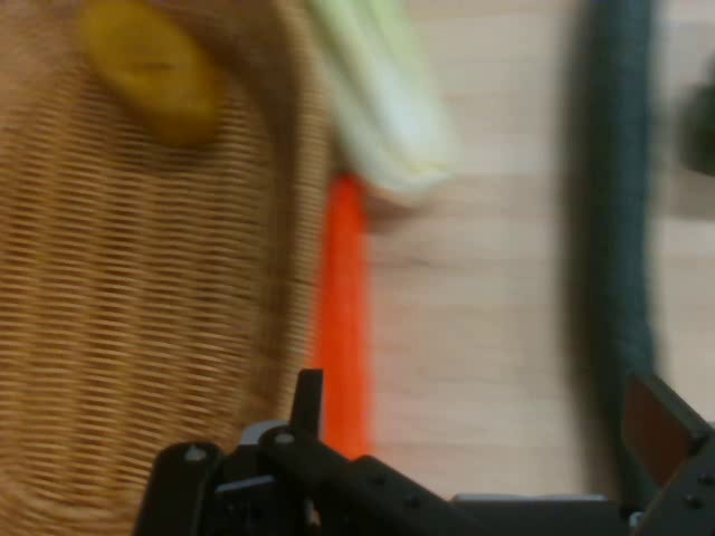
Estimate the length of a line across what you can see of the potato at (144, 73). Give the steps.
Real span ~ 5.1 cm
Edge pixels: (121, 96), (188, 34)
Span in the image = sqrt((188 - 121)**2 + (96 - 34)**2) = 91 px
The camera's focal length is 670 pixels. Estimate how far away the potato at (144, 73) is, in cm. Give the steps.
Distance from the camera = focal length * real span / span in the image = 670 * 5.1 / 91 = 37.5 cm
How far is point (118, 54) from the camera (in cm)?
36.6
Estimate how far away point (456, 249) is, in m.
0.37
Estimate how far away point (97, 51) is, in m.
0.37
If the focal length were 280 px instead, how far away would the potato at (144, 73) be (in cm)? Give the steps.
Distance from the camera = focal length * real span / span in the image = 280 * 5.1 / 91 = 15.7 cm
